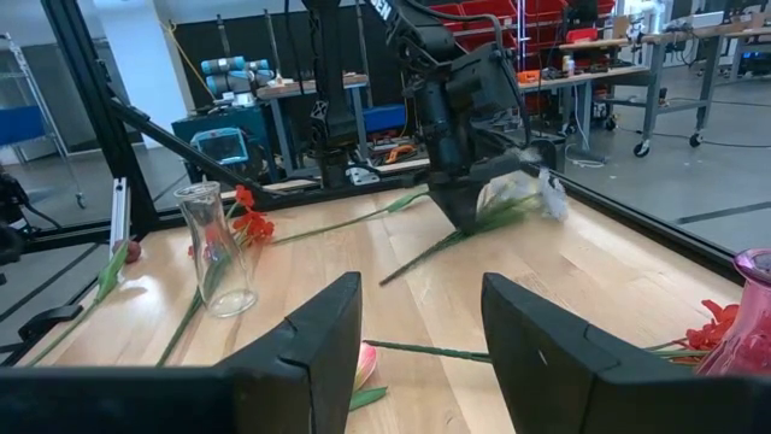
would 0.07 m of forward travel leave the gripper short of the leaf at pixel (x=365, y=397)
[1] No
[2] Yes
2
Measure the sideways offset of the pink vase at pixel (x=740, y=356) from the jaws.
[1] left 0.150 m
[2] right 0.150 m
2
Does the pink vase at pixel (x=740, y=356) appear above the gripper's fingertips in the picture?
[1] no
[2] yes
1
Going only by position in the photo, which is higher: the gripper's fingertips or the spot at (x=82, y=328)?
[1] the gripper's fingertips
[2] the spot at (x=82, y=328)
1
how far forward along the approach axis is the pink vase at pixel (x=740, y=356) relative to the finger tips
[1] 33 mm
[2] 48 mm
2
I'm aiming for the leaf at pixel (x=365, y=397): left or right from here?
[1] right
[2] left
2
